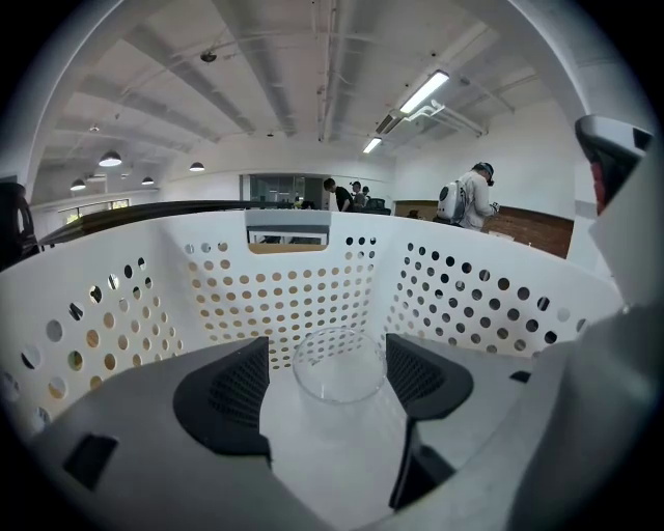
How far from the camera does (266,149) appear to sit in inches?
193.28

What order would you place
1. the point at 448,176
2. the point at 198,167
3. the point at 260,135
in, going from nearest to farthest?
the point at 448,176
the point at 198,167
the point at 260,135

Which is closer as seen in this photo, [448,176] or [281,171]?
[448,176]

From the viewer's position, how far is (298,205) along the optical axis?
352.9 cm

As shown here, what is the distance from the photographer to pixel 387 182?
5.639m

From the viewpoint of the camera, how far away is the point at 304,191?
5.947 metres

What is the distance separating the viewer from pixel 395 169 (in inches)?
210.20

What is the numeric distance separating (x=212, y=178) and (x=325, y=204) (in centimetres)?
489.5

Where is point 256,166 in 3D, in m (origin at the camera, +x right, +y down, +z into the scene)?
(-2.855, -3.628, 5.140)

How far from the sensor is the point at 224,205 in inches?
44.80

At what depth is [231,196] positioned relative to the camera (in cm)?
542.8

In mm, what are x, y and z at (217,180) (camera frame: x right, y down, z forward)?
(-4617, -3239, 5104)

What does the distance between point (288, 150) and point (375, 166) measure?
3.336 meters

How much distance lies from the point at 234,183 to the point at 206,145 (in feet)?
7.067

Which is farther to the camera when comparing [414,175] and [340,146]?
[340,146]

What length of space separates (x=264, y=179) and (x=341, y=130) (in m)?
3.569

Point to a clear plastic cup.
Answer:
(335, 364)

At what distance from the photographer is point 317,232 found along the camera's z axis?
4.955 feet
